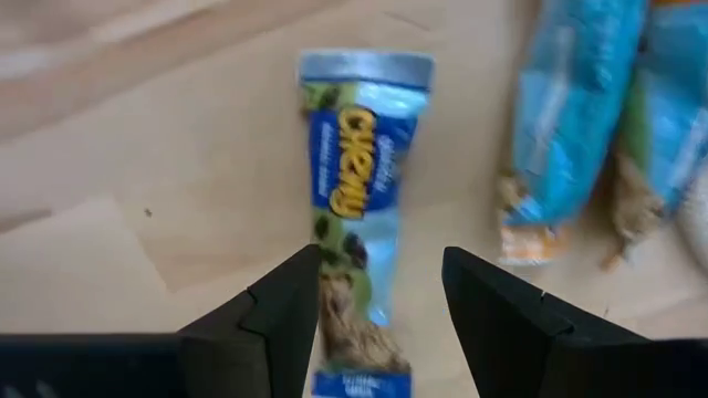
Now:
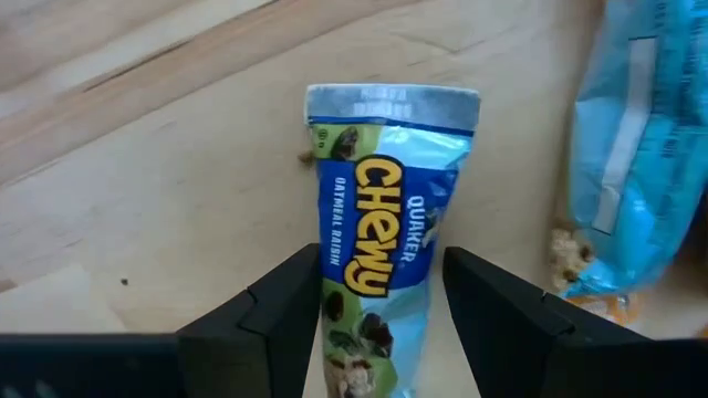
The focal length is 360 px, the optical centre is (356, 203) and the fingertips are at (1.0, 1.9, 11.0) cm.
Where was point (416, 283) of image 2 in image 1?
[385, 208]
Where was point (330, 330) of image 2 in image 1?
[318, 247]
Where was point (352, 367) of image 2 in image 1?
[335, 279]
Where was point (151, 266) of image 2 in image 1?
[170, 199]
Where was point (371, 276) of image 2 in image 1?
[350, 202]
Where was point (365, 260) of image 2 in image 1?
[346, 189]
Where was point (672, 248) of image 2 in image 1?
[584, 188]
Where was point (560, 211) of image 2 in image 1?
[504, 155]
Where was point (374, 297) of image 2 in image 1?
[353, 220]
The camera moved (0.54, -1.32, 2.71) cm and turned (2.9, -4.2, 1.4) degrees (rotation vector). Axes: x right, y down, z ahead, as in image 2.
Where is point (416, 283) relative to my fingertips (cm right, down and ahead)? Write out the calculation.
Same point in image 1: (385, 208)
Lens distortion: small
With the camera's turn undone = (385, 208) rotated by (-2.9, 4.2, -1.4) degrees = (412, 225)
Parallax in y = 225 - 283 = -58 px
Pixels from centre = 225 - 203 = 22 px
Depth = (focal length * move down - pixels from centre * move ahead) / parallax = (360 * (-1.32) - 22 * 2.71) / (-58) = (-475.2 - 59.62) / (-58) = -534.82 / (-58) = 9.2 cm
Right of the camera = (x - centre x) * depth / focal length = (416 - 356) * 9.2 / 360 = 1.5 cm
Down from the camera = (y - centre y) * depth / focal length = (283 - 203) * 9.2 / 360 = 2.0 cm
From the fingertips = (right, down, depth) - fingertips = (1.5, 2.0, 9.2) - (1.0, 1.9, 11.0) = (0.5, 0.1, -1.8) cm
Is that point where the fingertips would close? yes
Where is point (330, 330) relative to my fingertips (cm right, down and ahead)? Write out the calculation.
Same point in image 1: (318, 247)
Lens distortion: small
With the camera's turn undone = (318, 247) rotated by (-2.9, 4.2, -1.4) degrees = (346, 266)
Parallax in y = 266 - 330 = -64 px
Pixels from centre = 266 - 203 = 63 px
Depth = (focal length * move down - pixels from centre * move ahead) / parallax = (360 * (-1.32) - 63 * 2.71) / (-64) = (-475.2 - 170.73) / (-64) = -645.93 / (-64) = 10.1 cm
Right of the camera = (x - centre x) * depth / focal length = (330 - 356) * 10.1 / 360 = -0.7 cm
Down from the camera = (y - centre y) * depth / focal length = (330 - 203) * 10.1 / 360 = 3.6 cm
From the fingertips = (right, down, depth) - fingertips = (-0.7, 3.6, 10.1) - (1.0, 1.9, 11.0) = (-1.7, 1.7, -0.9) cm
Is that point where the fingertips would close? maybe
